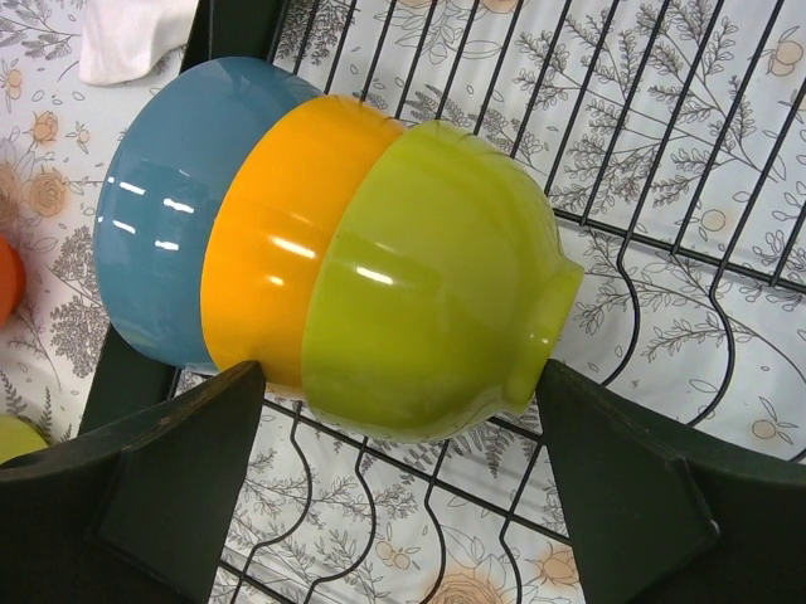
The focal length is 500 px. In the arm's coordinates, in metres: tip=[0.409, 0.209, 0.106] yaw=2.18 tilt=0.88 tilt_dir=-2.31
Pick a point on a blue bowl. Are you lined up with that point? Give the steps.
Blue bowl: pixel (180, 154)
Going straight down, the gripper lands at: (398, 371)
Error right in the picture ≈ -0.054 m
Error up in the picture ≈ 0.062 m
Picture right, in the arm's axes = (cos(yaw), sin(yaw)) = (cos(2.18), sin(2.18)) = (-0.572, 0.820)
Picture up, in the arm's axes = (-sin(yaw), cos(yaw)) = (-0.820, -0.572)
Move = error right · picture right + error up · picture up = -0.054 · (-0.572, 0.820) + 0.062 · (-0.820, -0.572) = (-0.020, -0.080) m
Target = tip + move = (0.409, 0.209) + (-0.020, -0.080) = (0.389, 0.129) m
Length of the move = √((-0.020)² + (-0.080)²) = 0.082 m
Lined up (within 0.02 m)? 0.082 ≥ 0.02, so no
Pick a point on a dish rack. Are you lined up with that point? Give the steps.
Dish rack: pixel (253, 28)
Going straight down, the gripper lands at: (398, 371)
Error right in the picture ≈ -0.075 m
Error up in the picture ≈ 0.137 m
Picture right, in the arm's axes = (cos(yaw), sin(yaw)) = (cos(2.18), sin(2.18)) = (-0.572, 0.820)
Picture up, in the arm's axes = (-sin(yaw), cos(yaw)) = (-0.820, -0.572)
Move = error right · picture right + error up · picture up = -0.075 · (-0.572, 0.820) + 0.137 · (-0.820, -0.572) = (-0.069, -0.140) m
Target = tip + move = (0.409, 0.209) + (-0.069, -0.140) = (0.340, 0.069) m
Length of the move = √((-0.069)² + (-0.140)²) = 0.156 m
Lined up (within 0.02 m)? 0.156 ≥ 0.02, so no
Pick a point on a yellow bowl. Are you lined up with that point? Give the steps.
Yellow bowl: pixel (295, 185)
Going straight down, the gripper lands at: (398, 371)
Error right in the picture ≈ -0.019 m
Error up in the picture ≈ 0.051 m
Picture right, in the arm's axes = (cos(yaw), sin(yaw)) = (cos(2.18), sin(2.18)) = (-0.572, 0.820)
Picture up, in the arm's axes = (-sin(yaw), cos(yaw)) = (-0.820, -0.572)
Move = error right · picture right + error up · picture up = -0.019 · (-0.572, 0.820) + 0.051 · (-0.820, -0.572) = (-0.031, -0.045) m
Target = tip + move = (0.409, 0.209) + (-0.031, -0.045) = (0.378, 0.164) m
Length of the move = √((-0.031)² + (-0.045)²) = 0.055 m
Lined up (within 0.02 m)? 0.055 ≥ 0.02, so no
